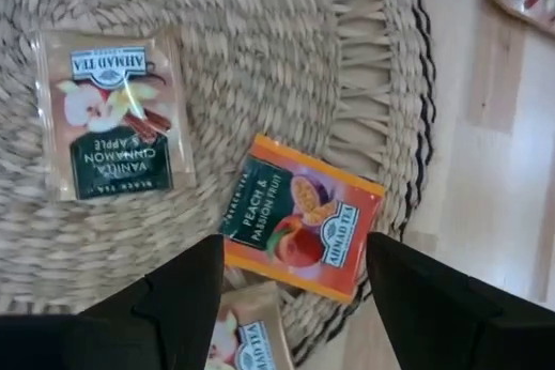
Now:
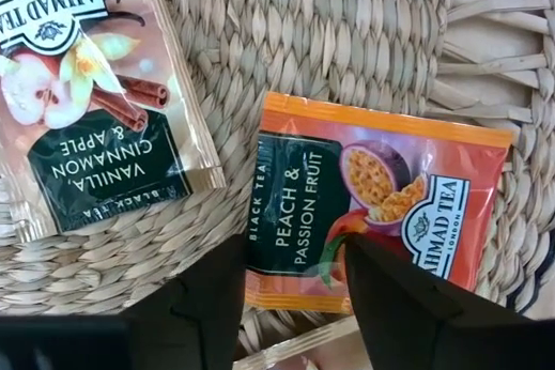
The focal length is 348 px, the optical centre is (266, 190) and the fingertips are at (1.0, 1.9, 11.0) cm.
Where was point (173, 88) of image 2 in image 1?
[175, 122]
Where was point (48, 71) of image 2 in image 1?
[100, 97]
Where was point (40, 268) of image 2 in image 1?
[53, 223]
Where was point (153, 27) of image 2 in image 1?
[170, 86]
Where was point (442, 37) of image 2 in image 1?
[332, 125]
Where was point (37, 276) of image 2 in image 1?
[50, 228]
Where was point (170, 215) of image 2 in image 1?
[155, 200]
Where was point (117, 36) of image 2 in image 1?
[148, 87]
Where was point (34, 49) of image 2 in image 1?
[96, 83]
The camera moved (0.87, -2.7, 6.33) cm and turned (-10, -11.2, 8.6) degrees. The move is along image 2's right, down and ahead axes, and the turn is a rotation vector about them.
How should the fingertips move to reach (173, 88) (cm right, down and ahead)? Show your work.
In image 1: (175, 122)
Lens distortion: small
Corrected for the turn = (175, 122) rotated by (10, 11.2, -8.6) degrees = (229, 69)
Parallax in x = 229 - 173 = 56 px
Pixels from centre = 229 - 266 = -37 px
Depth = (focal length · move right - pixels from centre · move ahead) / parallax = (348 · 0.87 - (-37) · 6.33) / 56 = (302.76 - (-234.21)) / 56 = 536.97 / 56 = 9.6 cm
Right of the camera = (x - centre x) · depth / focal length = (173 - 266) · 9.6 / 348 = -2.6 cm
Down from the camera = (y - centre y) · depth / focal length = (88 - 190) · 9.6 / 348 = -2.8 cm
From the fingertips = (right, down, depth) - fingertips = (-2.6, -2.8, 9.6) - (1.0, 1.9, 11.0) = (-3.6, -4.7, -1.4) cm
Between the fingers? no
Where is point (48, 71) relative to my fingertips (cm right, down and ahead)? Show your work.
In image 1: (100, 97)
Lens distortion: small
Corrected for the turn = (100, 97) rotated by (10, 11.2, -8.6) degrees = (155, 59)
Parallax in x = 155 - 48 = 107 px
Pixels from centre = 155 - 266 = -111 px
Depth = (focal length · move right - pixels from centre · move ahead) / parallax = (348 · 0.87 - (-111) · 6.33) / 107 = (302.76 - (-702.63)) / 107 = 1005.39 / 107 = 9.4 cm
Right of the camera = (x - centre x) · depth / focal length = (48 - 266) · 9.4 / 348 = -5.9 cm
Down from the camera = (y - centre y) · depth / focal length = (71 - 190) · 9.4 / 348 = -3.2 cm
From the fingertips = (right, down, depth) - fingertips = (-5.9, -3.2, 9.4) - (1.0, 1.9, 11.0) = (-6.9, -5.1, -1.6) cm
Between the fingers? no
